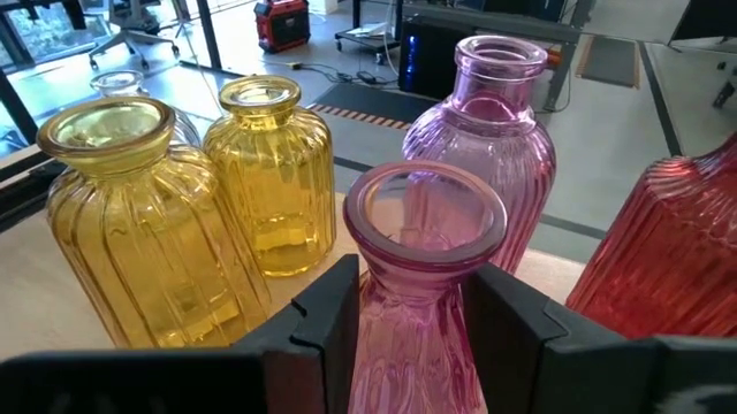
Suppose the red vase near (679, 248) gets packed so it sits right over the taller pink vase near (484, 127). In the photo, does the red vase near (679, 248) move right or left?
left
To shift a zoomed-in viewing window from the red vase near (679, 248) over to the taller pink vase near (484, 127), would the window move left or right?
left
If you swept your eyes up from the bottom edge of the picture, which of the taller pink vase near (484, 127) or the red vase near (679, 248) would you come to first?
the red vase
